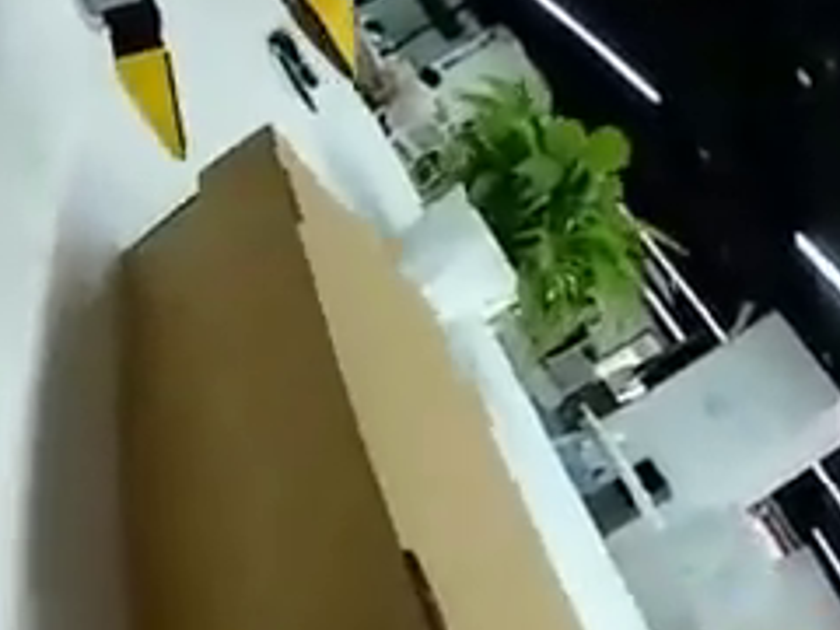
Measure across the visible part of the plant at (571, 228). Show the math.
Actual size ≈ 33.1 cm
Opposite edges: (485, 93), (621, 305)
Apparent size = √((621 - 485)² + (305 - 93)²) = 252 px
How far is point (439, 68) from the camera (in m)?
5.067
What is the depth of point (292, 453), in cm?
19.6
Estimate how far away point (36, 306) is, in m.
0.234
